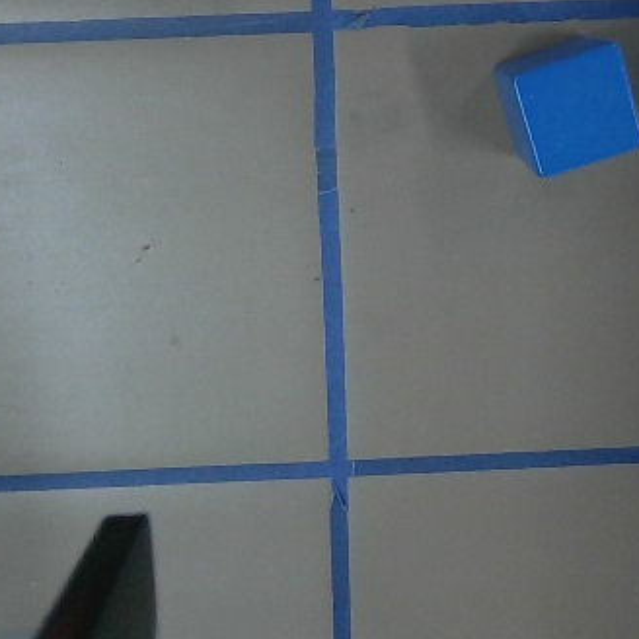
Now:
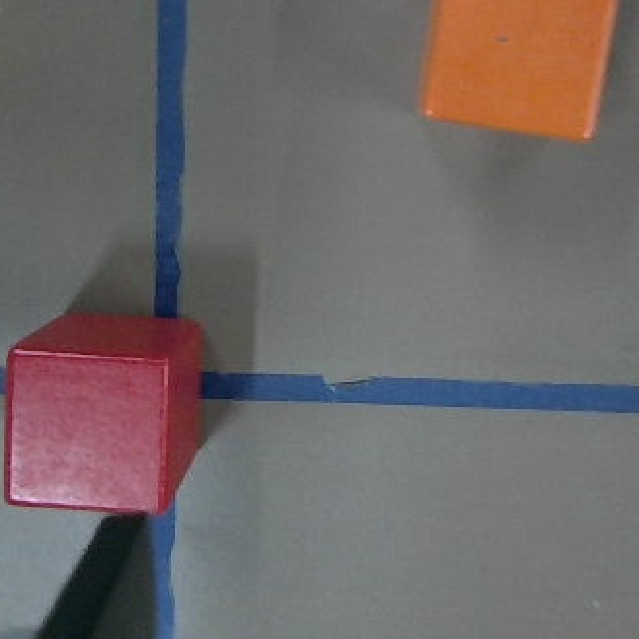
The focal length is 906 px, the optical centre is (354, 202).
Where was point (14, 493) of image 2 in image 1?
out of view
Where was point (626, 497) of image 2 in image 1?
[156, 101]
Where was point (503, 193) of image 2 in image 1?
out of view
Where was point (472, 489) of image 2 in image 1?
[44, 103]
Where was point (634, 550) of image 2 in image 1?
[167, 140]
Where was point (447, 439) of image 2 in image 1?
[20, 67]
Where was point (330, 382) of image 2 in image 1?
out of view
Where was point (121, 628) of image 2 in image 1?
on the gripper
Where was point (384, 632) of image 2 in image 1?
out of view
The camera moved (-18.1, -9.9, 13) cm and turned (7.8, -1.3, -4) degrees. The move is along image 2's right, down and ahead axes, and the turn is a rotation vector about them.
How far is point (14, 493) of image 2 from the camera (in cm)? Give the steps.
In image 1: out of view, so can't triangulate
Depth by eye ≈ 26.9 cm
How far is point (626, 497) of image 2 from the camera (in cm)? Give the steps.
In image 1: (156, 101)
Lens distortion: small
With the camera's turn undone = (156, 101) rotated by (-7.8, 1.3, 4) degrees = (182, 212)
Shift in x = 182 − 626 = -444 px
Pixels from centre = 182 − 354 = -172 px
Depth = (focal length × move right − pixels from centre × move ahead) ÷ shift = (906 × (-18.1) − (-172) × 13) ÷ (-444) = (-16398.6 − (-2236)) ÷ (-444) = -14162.6 ÷ (-444) = 31.9 cm
